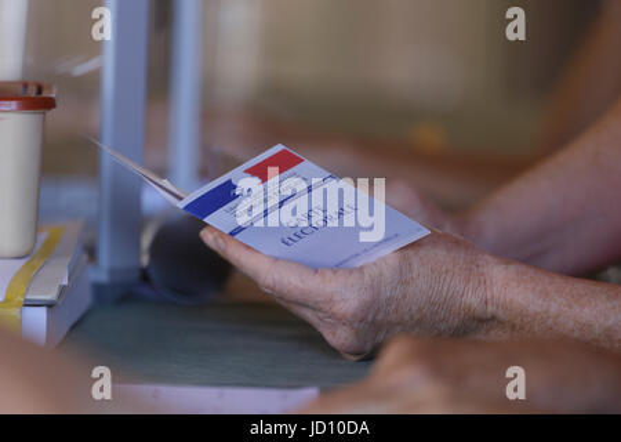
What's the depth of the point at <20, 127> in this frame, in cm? 72.0
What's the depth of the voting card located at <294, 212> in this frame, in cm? 67.5
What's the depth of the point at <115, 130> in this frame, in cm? 87.3
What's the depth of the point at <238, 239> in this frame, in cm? 69.3
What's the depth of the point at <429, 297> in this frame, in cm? 72.3
